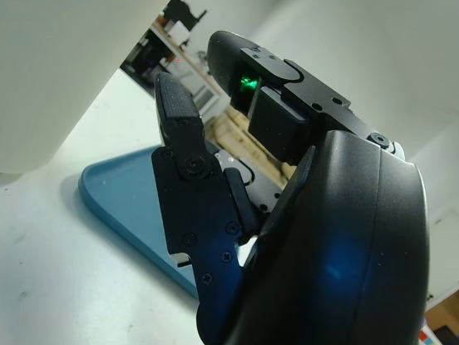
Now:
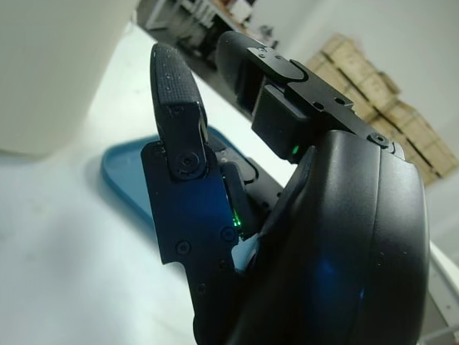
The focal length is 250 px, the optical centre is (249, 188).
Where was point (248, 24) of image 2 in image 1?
[185, 47]
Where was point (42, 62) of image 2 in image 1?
[53, 73]
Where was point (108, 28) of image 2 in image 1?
[124, 48]
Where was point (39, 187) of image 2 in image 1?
[16, 208]
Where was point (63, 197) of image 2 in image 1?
[44, 219]
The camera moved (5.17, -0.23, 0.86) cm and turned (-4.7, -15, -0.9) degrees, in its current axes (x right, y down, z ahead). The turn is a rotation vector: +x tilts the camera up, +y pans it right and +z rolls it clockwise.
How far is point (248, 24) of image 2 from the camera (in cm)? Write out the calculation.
In image 1: (185, 47)
Lens distortion: small
With the camera's turn undone = (185, 47) rotated by (4.7, 15, 0.9) degrees = (253, 23)
Shift in x = 253 − 248 = 5 px, too small to triangulate
Depth by eye ≈ 354.8 cm
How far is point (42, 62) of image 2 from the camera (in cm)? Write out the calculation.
In image 1: (53, 73)
Lens distortion: small
With the camera's turn undone = (53, 73) rotated by (4.7, 15, 0.9) degrees = (139, 64)
Shift in x = 139 − 42 = 97 px
Pixels from centre = 139 − 249 = -110 px
Depth = (focal length × move right − pixels from centre × move ahead) / shift = (250 × 5.17 − (-110) × 0.86) / 97 = (1292.5 − (-94.6)) / 97 = 1387.1 / 97 = 14.3 cm
